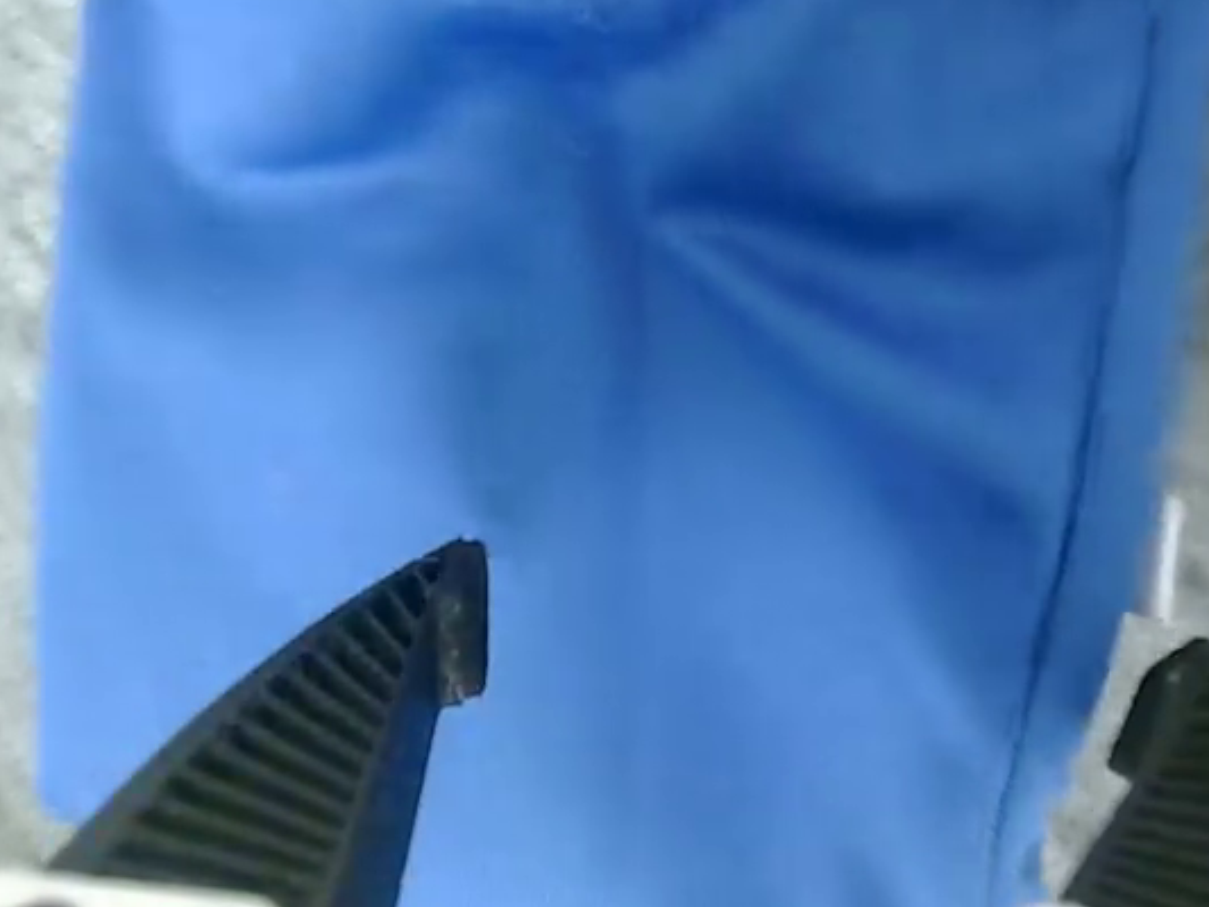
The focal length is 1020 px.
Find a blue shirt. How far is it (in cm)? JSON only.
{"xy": [683, 323], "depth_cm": 14.3}
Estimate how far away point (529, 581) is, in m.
0.15
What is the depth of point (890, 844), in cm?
15.1
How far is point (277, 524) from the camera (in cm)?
16.3
